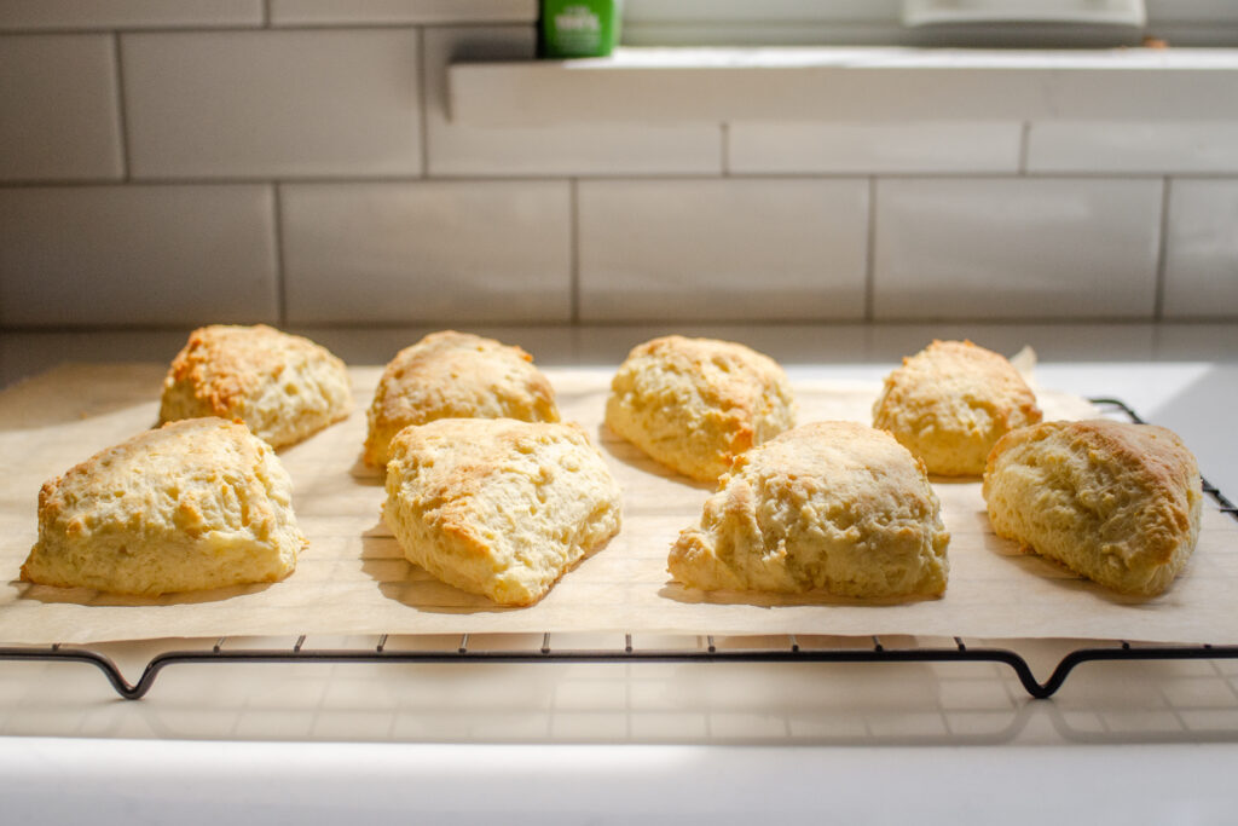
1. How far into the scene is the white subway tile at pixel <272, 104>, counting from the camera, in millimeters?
890 millimeters
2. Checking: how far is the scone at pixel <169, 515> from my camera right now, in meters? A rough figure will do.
0.64 meters
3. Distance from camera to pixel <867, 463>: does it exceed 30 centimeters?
yes
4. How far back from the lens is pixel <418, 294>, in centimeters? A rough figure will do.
92 centimeters
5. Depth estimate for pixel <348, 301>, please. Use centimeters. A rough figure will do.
93 centimeters
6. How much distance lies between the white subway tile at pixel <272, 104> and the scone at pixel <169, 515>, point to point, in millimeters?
315 millimeters
